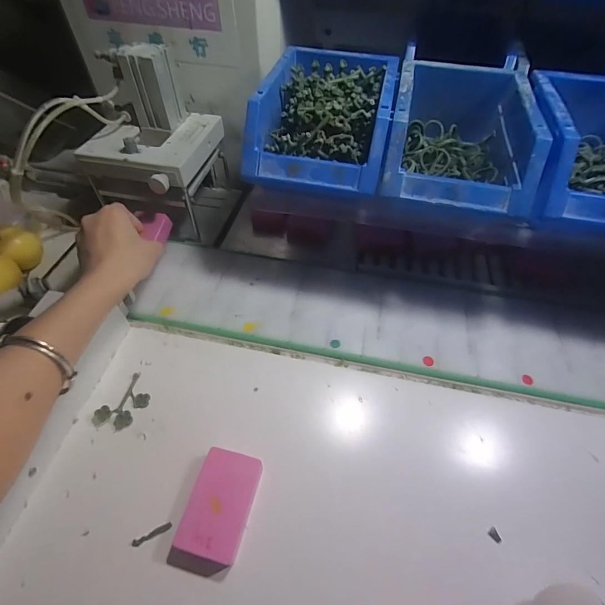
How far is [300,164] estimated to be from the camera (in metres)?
0.309

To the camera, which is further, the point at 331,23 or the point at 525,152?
the point at 331,23

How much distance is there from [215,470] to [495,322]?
0.322m

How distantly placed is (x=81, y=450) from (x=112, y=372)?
0.074m

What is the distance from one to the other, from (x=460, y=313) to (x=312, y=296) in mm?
167

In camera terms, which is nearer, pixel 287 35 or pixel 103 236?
pixel 103 236

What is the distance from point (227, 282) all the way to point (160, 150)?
0.165 meters

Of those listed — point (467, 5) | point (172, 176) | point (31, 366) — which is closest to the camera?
point (31, 366)

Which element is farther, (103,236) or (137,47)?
(137,47)

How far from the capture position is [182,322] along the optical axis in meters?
0.375

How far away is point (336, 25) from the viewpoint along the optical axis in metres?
0.512

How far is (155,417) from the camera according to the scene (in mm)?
316

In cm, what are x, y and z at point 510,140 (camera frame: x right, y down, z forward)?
(19.4, -15.2, 32.1)

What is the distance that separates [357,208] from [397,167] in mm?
60

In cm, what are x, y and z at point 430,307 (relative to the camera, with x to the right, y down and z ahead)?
(14.7, 0.5, 39.3)

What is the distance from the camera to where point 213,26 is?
0.393 metres

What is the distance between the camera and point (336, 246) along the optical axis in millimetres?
450

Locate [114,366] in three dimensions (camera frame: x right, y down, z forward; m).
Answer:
(-0.190, 0.065, 0.347)

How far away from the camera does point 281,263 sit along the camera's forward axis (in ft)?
1.421

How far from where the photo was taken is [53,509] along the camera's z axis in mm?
271

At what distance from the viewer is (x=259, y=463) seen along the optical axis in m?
0.276

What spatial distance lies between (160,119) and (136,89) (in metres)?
0.036

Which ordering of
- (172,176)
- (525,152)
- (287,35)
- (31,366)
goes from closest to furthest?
(31,366), (525,152), (172,176), (287,35)
